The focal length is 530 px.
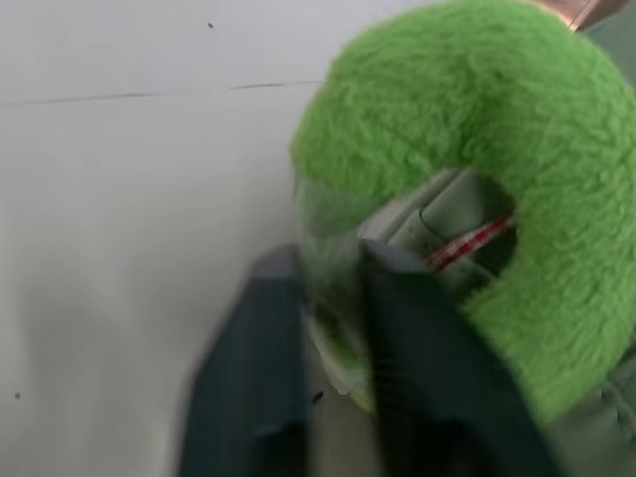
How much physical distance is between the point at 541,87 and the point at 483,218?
3.1cm

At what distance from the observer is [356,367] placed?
0.09m

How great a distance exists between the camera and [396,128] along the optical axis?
0.259 ft

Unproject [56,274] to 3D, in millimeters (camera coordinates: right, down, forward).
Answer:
(-78, 11, 152)

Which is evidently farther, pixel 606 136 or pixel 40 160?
pixel 40 160

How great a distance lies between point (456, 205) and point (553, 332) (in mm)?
32

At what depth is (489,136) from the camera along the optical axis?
8.0cm

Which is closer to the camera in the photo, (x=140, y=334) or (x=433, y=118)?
(x=433, y=118)

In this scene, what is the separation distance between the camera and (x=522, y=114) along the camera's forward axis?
0.08 meters

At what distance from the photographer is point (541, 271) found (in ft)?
0.27

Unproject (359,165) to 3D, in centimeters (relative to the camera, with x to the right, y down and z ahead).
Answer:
(0.6, -1.1, 8.0)

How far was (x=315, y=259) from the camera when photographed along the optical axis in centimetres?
9.0

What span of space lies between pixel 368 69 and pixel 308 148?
15 millimetres

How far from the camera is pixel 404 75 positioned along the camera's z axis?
0.08m

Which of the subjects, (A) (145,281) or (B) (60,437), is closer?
(B) (60,437)

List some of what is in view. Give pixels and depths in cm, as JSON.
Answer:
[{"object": "keychain", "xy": [495, 165], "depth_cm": 8.2}]

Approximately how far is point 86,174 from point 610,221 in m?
0.17

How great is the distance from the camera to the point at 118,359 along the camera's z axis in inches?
5.63
